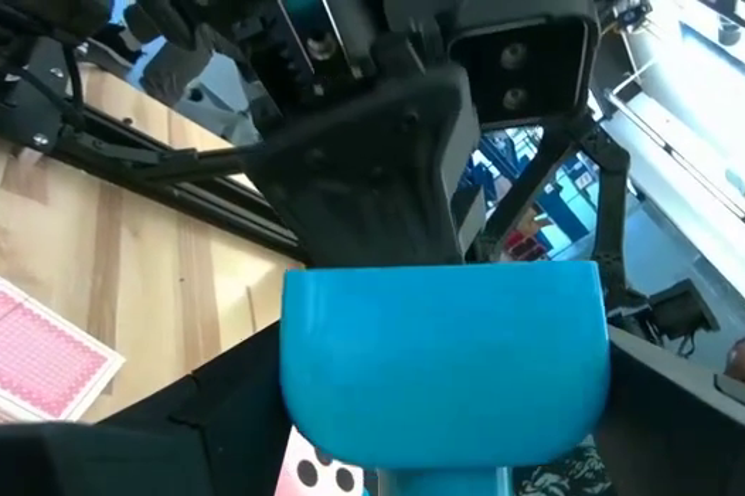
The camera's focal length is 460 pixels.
### Would a small rightward step of the gripper, as seen by the wrist camera, shrink its side-to-side gap to the playing card near <26, 347>?
no

### Relative to the blue brick near <444, 360>, does the playing card near <26, 347> belong to the foreground or the background of the shot?
the background

### If someone who confuses left with right were asked to point at the object on the left here, which would they point at, the blue brick near <444, 360> or the playing card near <26, 347>?
the blue brick

### If a background remover erased everything farther away than the nearer of the playing card near <26, 347> and the blue brick near <444, 360>, would the playing card near <26, 347> survive?
no

